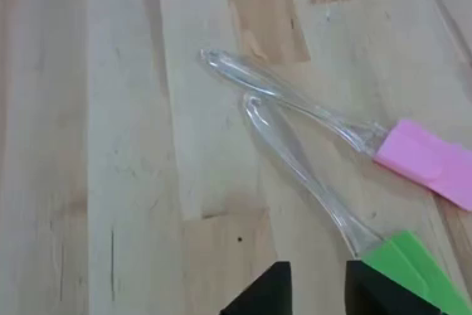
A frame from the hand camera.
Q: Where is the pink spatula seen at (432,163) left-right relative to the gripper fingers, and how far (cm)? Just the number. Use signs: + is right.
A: 6.6
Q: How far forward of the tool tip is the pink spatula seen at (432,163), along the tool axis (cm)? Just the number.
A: 12.1
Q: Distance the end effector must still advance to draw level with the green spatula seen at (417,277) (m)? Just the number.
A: 0.078
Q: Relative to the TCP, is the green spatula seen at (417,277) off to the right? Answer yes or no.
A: yes
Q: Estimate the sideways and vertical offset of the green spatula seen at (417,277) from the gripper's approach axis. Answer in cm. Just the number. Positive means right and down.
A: (5.1, 4.2)
